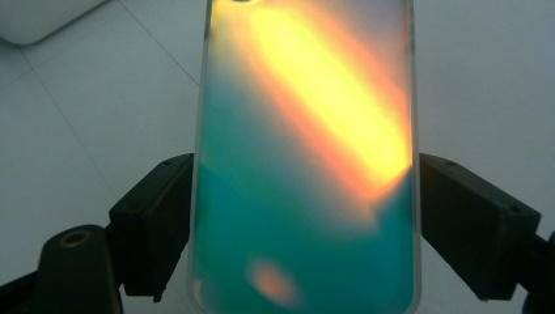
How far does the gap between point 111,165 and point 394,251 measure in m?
0.189

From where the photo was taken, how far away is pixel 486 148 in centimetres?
17.9

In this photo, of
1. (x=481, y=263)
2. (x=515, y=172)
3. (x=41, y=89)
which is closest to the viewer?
(x=481, y=263)

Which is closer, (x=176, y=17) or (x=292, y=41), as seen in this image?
(x=292, y=41)

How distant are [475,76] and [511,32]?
51mm

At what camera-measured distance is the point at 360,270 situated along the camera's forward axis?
7.7 cm

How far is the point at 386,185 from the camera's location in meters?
0.080

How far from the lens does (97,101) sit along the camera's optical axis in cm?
21.7

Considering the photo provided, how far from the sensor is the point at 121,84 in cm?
22.2

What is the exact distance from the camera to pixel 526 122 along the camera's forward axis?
183mm

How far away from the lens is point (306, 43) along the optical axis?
8.5 cm

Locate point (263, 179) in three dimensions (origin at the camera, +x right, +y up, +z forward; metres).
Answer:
(-0.004, -0.007, 0.080)

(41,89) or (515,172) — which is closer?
(515,172)

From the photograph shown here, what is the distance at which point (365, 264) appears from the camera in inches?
3.05

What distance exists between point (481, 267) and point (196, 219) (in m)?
0.072

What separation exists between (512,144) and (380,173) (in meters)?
0.155

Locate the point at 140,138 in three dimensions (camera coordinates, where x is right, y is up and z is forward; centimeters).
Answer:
(-9.7, 1.3, 20.2)

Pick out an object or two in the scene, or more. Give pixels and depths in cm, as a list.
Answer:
- iridescent phone case (304,164): 8.1 cm
